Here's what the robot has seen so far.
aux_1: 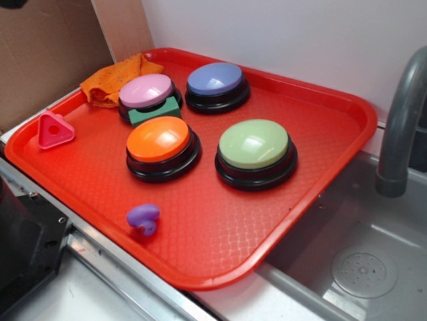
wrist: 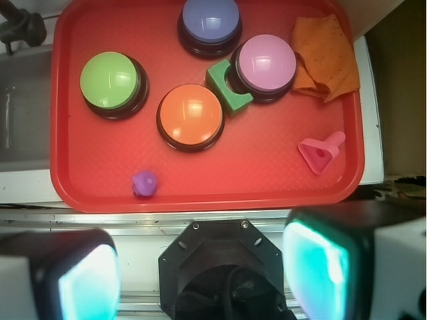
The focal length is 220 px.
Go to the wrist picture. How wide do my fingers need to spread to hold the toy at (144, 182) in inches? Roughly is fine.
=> ~1 inch
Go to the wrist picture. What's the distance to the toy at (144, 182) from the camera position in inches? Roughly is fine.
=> ~10 inches
